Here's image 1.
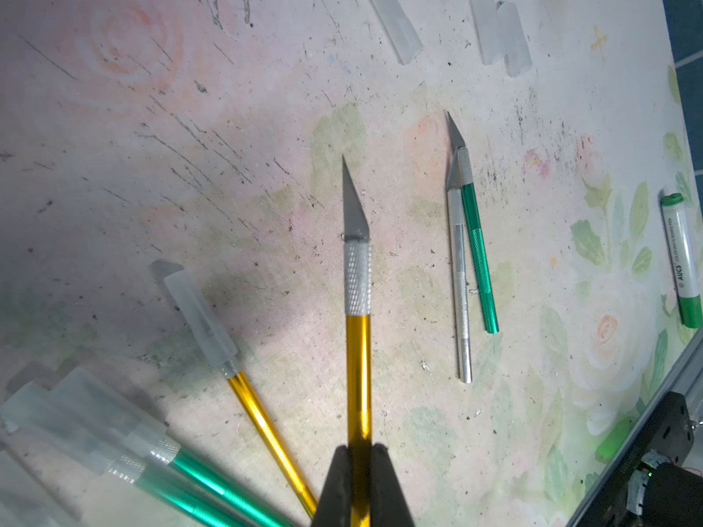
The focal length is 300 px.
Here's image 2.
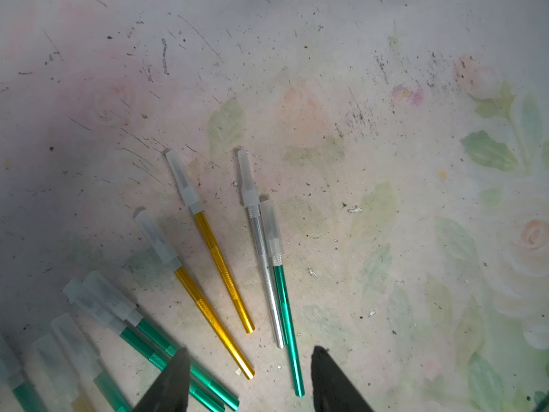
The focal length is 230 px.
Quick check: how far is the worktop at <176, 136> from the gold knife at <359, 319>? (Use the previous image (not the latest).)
about 106 mm
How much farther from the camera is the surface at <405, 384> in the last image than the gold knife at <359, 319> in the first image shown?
102 mm
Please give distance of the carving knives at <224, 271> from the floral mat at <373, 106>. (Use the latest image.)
about 172 mm
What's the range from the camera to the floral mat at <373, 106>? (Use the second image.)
about 203 mm
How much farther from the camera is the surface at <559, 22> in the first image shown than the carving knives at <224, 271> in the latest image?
52 mm
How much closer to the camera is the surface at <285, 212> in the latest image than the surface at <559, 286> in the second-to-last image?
41 mm
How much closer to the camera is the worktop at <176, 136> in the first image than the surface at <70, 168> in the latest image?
32 mm
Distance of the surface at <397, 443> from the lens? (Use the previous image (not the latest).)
about 168 mm
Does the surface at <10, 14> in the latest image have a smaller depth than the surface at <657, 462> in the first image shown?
yes
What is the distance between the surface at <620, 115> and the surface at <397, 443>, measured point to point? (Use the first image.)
about 308 mm
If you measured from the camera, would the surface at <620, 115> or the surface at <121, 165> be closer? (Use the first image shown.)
the surface at <121, 165>
